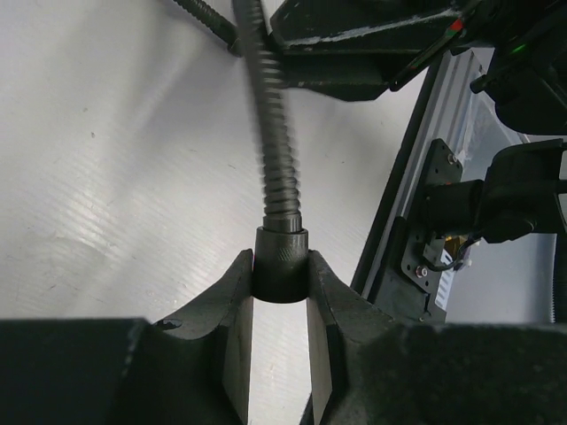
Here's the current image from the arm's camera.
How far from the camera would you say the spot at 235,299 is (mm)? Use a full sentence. The camera sees the spot at 235,299 at a depth of 92 mm.
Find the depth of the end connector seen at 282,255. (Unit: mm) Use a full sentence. In camera coordinates, the end connector seen at 282,255 has a depth of 130 mm.
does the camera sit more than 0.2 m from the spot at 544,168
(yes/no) yes
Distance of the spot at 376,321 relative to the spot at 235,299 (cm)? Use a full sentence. Between the spot at 235,299 and the spot at 376,321, the distance is 3.7 cm.
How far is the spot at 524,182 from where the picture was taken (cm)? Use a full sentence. The range from the camera to the spot at 524,182 is 32.0 cm.
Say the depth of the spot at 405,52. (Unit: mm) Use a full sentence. The spot at 405,52 lies at roughly 157 mm from the camera.
